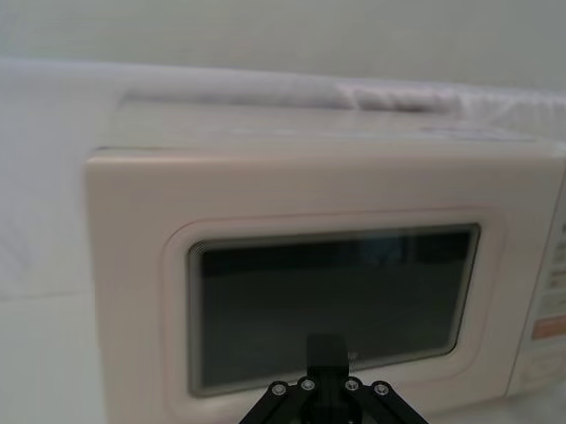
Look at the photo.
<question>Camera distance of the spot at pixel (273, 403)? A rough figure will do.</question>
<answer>0.14 m</answer>
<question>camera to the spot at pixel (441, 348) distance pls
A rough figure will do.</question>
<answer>0.36 m</answer>
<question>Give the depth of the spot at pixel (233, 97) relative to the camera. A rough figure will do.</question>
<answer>0.53 m</answer>
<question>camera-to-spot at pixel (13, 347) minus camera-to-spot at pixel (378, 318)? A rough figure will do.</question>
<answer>0.13 m</answer>
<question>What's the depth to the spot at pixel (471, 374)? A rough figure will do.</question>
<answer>0.37 m</answer>
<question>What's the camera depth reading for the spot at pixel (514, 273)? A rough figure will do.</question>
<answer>0.34 m</answer>
